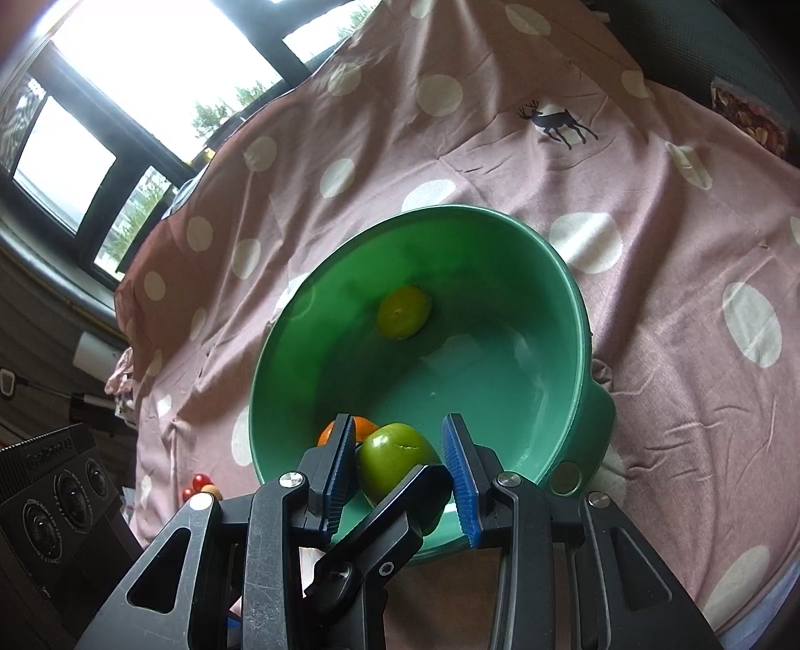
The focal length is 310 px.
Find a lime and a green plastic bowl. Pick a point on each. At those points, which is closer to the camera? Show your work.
Lime: pixel (404, 310), depth ≈ 22.3 cm
Green plastic bowl: pixel (501, 353), depth ≈ 19.2 cm
Depths: 19.2 < 22.3
Answer: green plastic bowl
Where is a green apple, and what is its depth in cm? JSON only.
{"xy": [395, 448], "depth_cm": 10.7}
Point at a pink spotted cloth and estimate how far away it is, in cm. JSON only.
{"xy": [429, 123], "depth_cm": 34.3}
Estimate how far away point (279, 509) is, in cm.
6.3
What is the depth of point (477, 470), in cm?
8.2
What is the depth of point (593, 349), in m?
0.160
